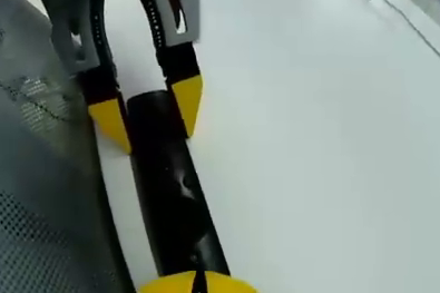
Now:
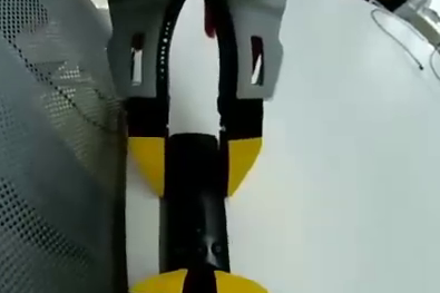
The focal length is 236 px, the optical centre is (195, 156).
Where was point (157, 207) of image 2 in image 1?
[129, 165]
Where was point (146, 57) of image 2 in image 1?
[84, 36]
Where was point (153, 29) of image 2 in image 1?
[84, 12]
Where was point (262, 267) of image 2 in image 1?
[236, 197]
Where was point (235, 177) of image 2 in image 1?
[189, 118]
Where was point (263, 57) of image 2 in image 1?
[182, 7]
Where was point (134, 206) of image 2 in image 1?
[107, 169]
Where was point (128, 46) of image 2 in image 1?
[68, 32]
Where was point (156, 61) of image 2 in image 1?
[93, 36]
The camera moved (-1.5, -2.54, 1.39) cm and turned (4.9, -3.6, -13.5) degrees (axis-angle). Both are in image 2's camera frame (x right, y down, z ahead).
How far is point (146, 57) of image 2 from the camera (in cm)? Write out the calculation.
In image 1: (84, 36)
Lens distortion: too large to triangulate
Depth ≈ 10.6 cm
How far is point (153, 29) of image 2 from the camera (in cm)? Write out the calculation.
In image 1: (84, 12)
Lens distortion: too large to triangulate
Depth ≈ 9.9 cm
